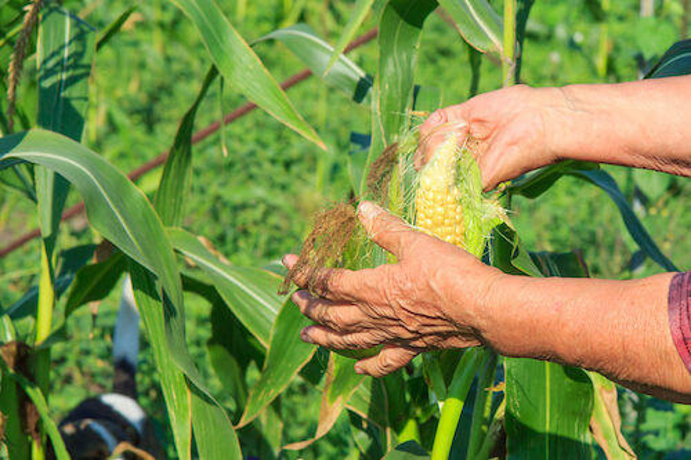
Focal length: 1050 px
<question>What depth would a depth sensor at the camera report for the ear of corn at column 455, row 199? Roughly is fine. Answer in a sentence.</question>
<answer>The depth is 810 mm.</answer>
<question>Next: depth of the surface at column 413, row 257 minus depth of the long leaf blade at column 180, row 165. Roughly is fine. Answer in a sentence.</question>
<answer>I'd say -341 mm.</answer>
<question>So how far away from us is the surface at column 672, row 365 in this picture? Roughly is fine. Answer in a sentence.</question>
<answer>The surface at column 672, row 365 sits about 677 mm away.</answer>
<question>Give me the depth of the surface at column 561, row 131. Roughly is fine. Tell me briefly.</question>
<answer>Roughly 838 mm from the viewpoint.</answer>
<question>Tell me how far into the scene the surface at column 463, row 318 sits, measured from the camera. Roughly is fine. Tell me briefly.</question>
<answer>Estimated at 752 mm.</answer>
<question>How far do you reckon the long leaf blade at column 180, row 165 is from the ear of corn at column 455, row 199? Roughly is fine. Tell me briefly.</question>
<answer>Around 397 mm.</answer>
